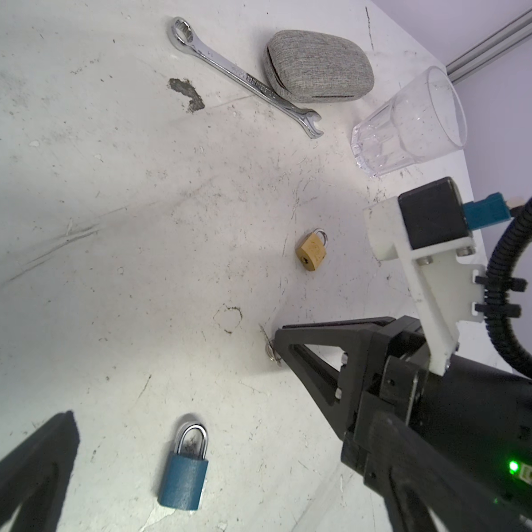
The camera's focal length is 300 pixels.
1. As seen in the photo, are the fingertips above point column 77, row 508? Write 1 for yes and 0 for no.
1
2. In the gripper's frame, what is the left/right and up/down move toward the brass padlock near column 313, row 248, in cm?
Right 8.1 centimetres and down 2.3 centimetres
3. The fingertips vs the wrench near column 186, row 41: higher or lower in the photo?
Lower
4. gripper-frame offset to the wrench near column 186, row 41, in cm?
Left 2.9 centimetres, up 12.8 centimetres and forward 22.8 centimetres
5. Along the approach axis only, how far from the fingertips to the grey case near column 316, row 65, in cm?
26.9 centimetres
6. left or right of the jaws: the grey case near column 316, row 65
Right
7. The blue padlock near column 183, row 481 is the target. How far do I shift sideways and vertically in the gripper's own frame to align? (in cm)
Left 2.4 centimetres and down 9.6 centimetres
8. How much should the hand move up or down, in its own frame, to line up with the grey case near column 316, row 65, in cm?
Up 11.6 centimetres
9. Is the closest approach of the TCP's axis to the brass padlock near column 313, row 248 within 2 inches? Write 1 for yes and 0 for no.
0
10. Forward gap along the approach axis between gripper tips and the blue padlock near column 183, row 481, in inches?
1.6 inches
